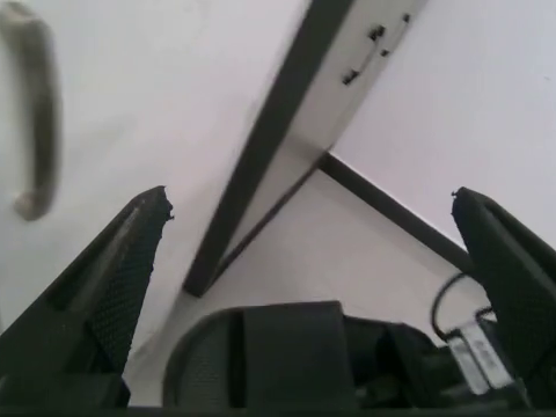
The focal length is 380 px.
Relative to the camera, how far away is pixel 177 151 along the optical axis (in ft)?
1.189

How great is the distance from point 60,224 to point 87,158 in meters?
0.046

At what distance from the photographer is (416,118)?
110.5cm

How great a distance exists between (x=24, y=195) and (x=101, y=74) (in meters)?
0.082

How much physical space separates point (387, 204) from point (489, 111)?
44.2cm

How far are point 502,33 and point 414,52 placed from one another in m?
0.210

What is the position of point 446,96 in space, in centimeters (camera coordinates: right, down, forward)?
(47.7, -31.7, 105.7)

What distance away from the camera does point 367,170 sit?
129.3cm

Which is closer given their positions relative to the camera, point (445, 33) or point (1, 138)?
point (1, 138)

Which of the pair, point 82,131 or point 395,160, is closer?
point 82,131

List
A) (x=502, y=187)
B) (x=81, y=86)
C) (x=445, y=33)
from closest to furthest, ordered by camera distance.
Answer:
(x=81, y=86)
(x=445, y=33)
(x=502, y=187)

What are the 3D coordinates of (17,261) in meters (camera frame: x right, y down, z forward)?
(-0.154, 0.031, 0.219)

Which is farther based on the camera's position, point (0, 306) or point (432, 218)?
point (432, 218)

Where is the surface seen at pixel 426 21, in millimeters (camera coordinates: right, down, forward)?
(376, -474, 944)

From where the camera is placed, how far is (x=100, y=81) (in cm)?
22.6

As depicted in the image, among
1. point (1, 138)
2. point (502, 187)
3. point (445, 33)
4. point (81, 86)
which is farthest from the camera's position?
point (502, 187)

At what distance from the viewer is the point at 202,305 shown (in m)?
0.802

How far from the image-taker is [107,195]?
0.918 ft

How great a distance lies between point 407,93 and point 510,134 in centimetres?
31.0

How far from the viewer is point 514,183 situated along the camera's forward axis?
111.8 centimetres

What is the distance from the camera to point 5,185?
19.2 centimetres

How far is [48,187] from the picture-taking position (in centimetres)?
22.0

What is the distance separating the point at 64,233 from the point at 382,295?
92.9 centimetres
